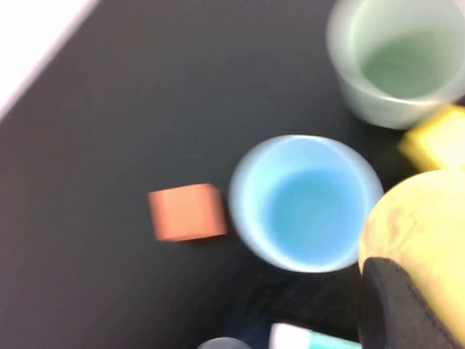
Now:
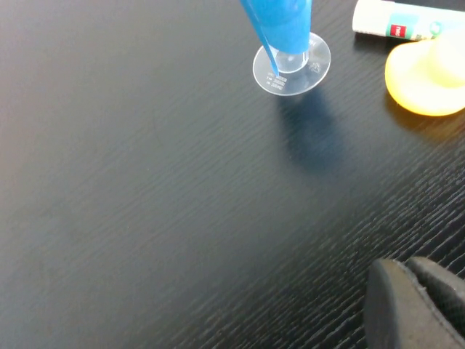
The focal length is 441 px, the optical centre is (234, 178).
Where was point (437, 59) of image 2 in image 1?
out of view
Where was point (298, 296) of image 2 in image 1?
out of view
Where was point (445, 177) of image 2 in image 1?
out of view
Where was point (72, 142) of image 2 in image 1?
out of view
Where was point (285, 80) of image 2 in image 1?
out of view
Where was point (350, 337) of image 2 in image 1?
out of view
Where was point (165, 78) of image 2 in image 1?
out of view
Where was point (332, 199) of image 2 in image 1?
out of view
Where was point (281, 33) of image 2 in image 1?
out of view
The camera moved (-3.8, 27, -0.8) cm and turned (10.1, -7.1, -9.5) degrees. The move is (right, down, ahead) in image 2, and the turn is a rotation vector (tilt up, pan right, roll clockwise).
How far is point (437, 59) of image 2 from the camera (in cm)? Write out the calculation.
In image 1: out of view, so can't triangulate
Depth ≈ 23.7 cm
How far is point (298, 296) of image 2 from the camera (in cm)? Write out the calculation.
In image 1: out of view, so can't triangulate
Depth ≈ 23.9 cm
